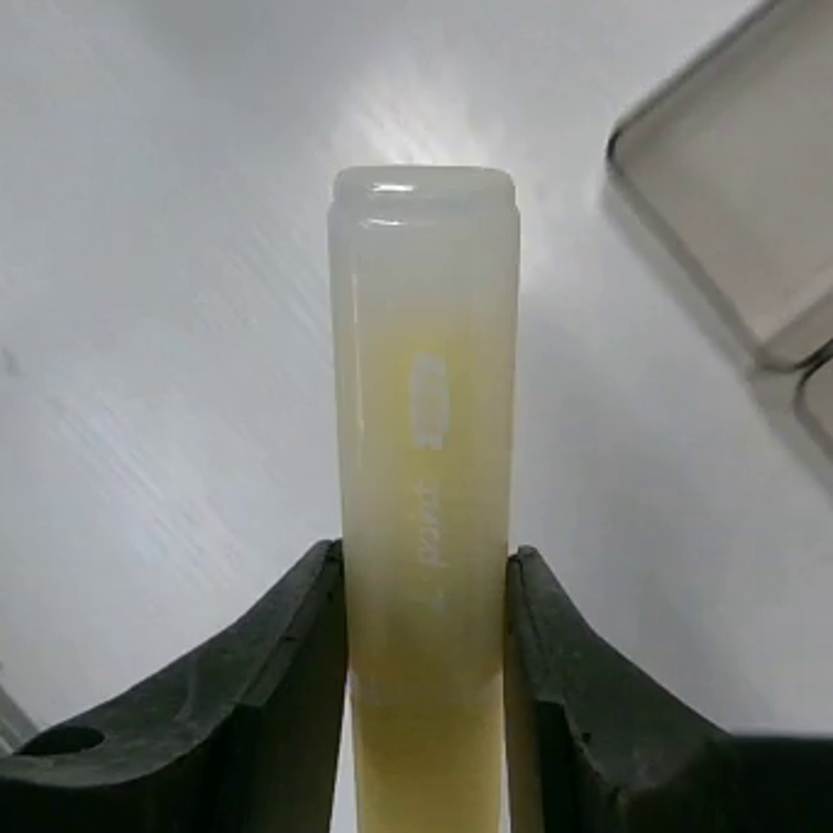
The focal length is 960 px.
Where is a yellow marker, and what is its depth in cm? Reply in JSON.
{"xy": [423, 240], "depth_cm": 12.3}
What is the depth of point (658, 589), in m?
0.315
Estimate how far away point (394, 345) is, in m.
0.127
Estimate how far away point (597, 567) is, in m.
0.316
